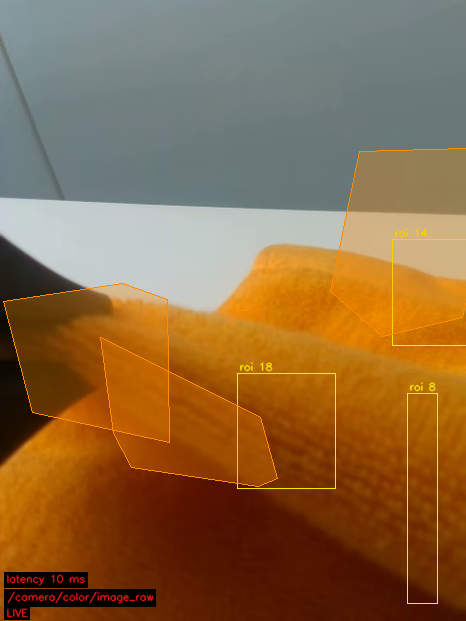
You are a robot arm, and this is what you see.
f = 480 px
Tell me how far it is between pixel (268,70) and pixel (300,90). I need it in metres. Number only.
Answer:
0.025
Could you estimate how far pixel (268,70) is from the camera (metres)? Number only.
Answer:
0.323
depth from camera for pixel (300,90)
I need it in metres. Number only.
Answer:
0.324
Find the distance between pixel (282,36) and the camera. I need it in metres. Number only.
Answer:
0.307
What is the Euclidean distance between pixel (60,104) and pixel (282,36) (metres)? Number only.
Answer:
0.193
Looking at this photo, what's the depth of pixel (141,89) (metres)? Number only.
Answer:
0.359
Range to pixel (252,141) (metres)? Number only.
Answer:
0.358
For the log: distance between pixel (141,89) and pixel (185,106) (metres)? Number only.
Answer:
0.036
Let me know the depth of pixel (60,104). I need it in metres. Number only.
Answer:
0.389
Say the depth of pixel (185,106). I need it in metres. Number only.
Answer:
0.357
